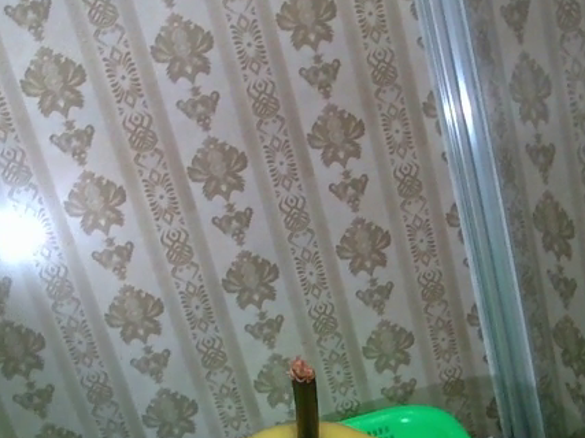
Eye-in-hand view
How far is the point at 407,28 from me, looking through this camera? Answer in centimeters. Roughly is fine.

62 cm

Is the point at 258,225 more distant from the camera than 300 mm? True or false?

True

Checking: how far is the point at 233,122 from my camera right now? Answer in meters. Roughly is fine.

0.61 m

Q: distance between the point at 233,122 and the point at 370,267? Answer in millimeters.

236 mm

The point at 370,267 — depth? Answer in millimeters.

650 mm

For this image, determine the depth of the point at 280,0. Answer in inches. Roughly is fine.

24 in

